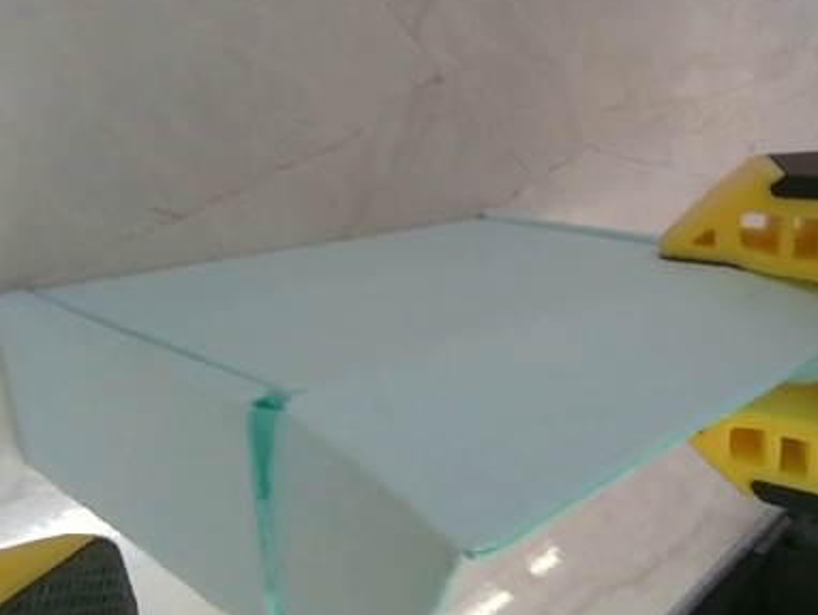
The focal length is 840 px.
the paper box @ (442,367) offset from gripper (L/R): Left 0.6 inches.
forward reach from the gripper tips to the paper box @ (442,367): 2.0 inches.
